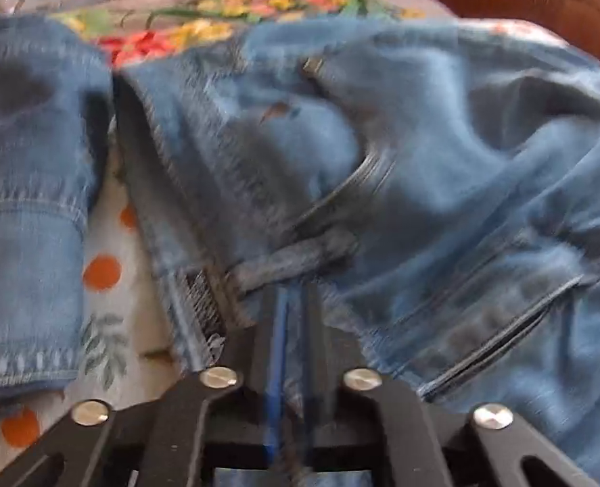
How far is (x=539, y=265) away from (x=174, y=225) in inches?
6.33

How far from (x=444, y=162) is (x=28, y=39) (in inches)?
9.83

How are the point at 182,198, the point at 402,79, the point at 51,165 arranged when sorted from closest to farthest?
the point at 51,165 < the point at 182,198 < the point at 402,79

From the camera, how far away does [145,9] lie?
929mm

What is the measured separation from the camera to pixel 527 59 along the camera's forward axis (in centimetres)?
26.3

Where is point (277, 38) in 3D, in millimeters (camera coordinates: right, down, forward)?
(-13, -119, 220)

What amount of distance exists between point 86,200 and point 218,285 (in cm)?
6.8

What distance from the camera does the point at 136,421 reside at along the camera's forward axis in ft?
0.242

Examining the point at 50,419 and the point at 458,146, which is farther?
the point at 458,146

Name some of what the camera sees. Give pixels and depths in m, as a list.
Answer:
- jeans (442, 162): 0.182 m
- floral bedsheet (103, 283): 0.170 m

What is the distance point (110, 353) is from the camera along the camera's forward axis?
151mm

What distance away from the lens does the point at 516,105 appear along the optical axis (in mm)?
223

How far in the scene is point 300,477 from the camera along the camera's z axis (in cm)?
11.9

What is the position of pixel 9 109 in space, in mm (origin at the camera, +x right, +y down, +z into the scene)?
(-152, -65, 170)

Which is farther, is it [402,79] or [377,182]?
[402,79]

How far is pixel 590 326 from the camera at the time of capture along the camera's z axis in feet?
0.474

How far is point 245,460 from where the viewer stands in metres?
0.069

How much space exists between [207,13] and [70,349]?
1031mm
